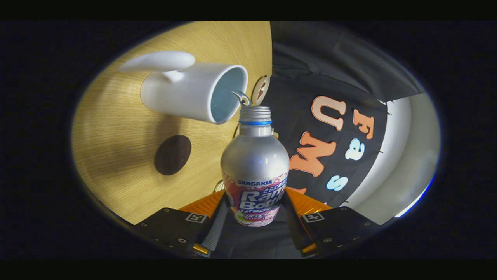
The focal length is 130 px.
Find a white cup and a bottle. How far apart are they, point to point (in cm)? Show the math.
White cup: at (187, 86), depth ≈ 8.4 cm
Bottle: at (254, 158), depth ≈ 9.3 cm
Gap in the image plane ≈ 8.8 cm
Depth gap = 9.3 − 8.4 = 0.9 cm
Total distance = √(gap in the image plane² + depth gap²) = √(8.8² + 0.9²) = 8.8 cm
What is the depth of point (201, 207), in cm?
9.1
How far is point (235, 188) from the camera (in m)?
0.102
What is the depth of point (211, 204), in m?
0.098
